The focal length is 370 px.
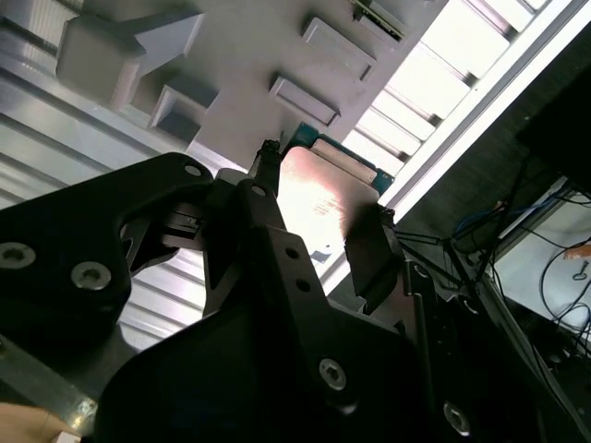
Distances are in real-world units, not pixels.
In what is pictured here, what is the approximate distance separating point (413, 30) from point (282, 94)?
10.6 cm

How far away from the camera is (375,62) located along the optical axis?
0.877 feet

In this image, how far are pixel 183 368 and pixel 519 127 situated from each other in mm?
1392

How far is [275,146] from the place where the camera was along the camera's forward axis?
0.467 ft

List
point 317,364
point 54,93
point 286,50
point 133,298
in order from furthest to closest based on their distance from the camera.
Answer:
1. point 133,298
2. point 54,93
3. point 286,50
4. point 317,364

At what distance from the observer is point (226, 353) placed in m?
0.067

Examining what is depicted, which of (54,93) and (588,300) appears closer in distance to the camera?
(54,93)

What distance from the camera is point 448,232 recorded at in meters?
1.421

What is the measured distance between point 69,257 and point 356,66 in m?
0.253

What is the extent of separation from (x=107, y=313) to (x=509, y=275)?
1.520 meters

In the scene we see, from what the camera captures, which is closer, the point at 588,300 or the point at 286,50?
the point at 286,50

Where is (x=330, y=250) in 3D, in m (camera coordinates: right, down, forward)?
(0.016, 0.013, 0.161)

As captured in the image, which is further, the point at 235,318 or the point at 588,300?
the point at 588,300

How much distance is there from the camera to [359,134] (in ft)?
1.042

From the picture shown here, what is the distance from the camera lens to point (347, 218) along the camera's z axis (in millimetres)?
151

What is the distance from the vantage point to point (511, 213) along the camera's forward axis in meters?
1.130

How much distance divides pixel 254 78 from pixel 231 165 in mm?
83

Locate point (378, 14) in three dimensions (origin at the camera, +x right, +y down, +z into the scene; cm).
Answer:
(5.5, -13.5, 23.9)

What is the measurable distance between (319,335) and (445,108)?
0.943 ft

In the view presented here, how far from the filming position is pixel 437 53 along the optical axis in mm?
280

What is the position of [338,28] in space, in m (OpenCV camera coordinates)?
(0.032, -0.140, 0.265)

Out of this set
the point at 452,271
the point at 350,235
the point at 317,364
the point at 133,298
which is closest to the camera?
the point at 317,364

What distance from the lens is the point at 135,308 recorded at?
443 millimetres
